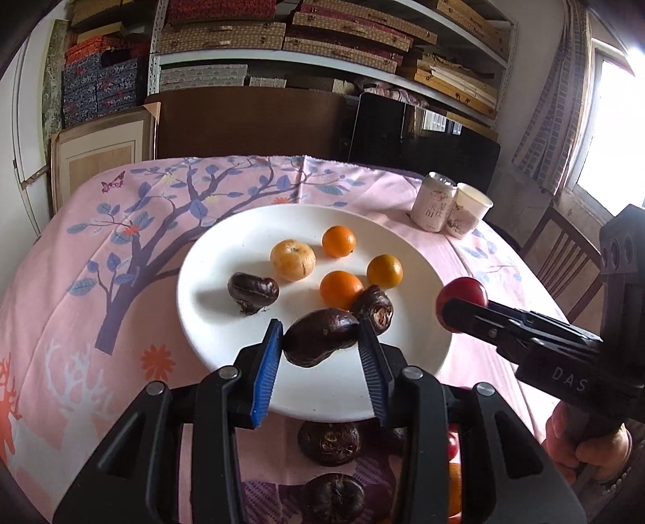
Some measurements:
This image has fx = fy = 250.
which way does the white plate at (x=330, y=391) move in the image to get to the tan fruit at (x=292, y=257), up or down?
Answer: up
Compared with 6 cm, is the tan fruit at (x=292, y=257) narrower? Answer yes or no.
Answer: yes
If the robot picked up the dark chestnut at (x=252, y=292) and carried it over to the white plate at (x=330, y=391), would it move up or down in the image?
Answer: down
